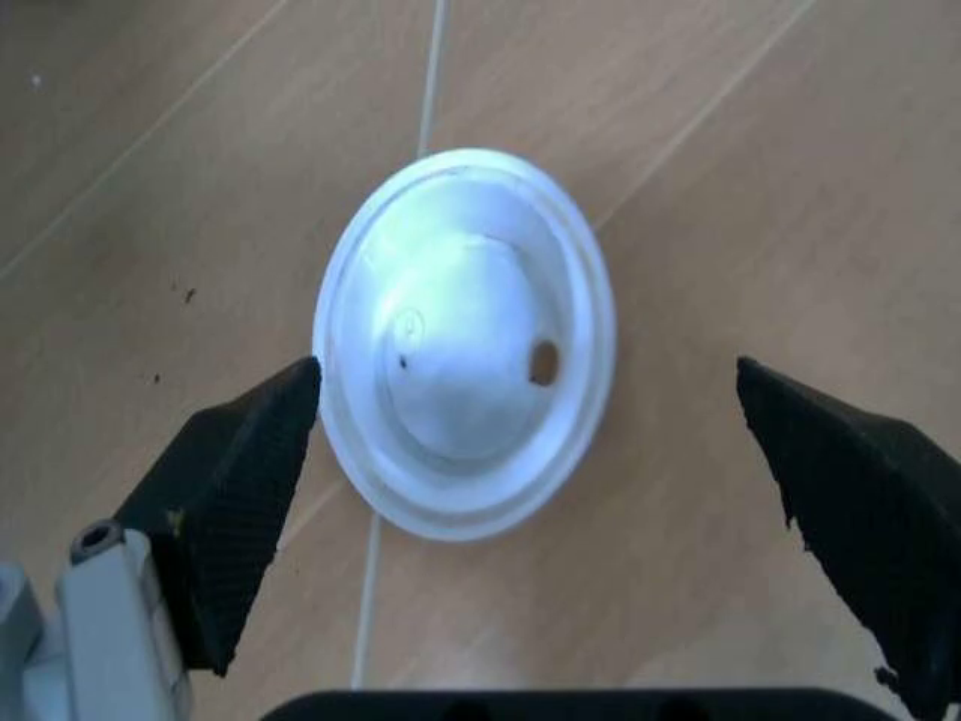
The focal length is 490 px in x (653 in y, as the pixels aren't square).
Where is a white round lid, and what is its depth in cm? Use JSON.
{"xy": [466, 331], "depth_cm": 15.5}
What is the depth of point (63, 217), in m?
0.190
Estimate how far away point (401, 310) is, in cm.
16.0
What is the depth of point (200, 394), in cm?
16.9
